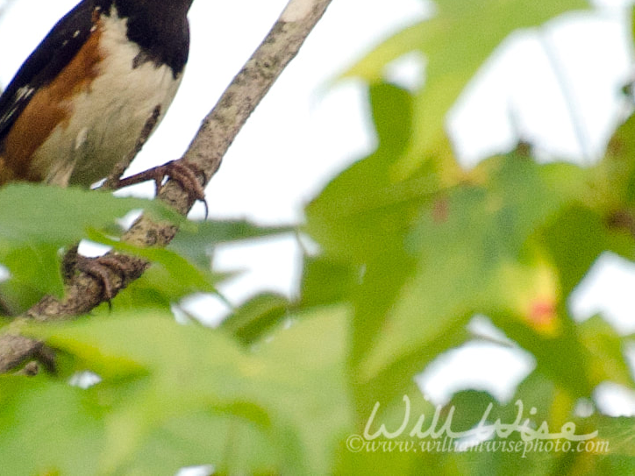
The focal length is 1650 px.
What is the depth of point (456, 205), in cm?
46.0
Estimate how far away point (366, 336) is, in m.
0.469
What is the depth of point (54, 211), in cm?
51.7
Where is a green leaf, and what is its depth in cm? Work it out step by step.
Position in the image: (477, 259)
Endpoints: (373, 372), (560, 166)
Apparent size = sqrt((560 - 373)**2 + (372 - 166)**2) = 278 px
Actual size ~ 7.6 cm
Depth = focal length * actual size / apparent size = 1650 * 7.6 / 278 = 45.1 cm
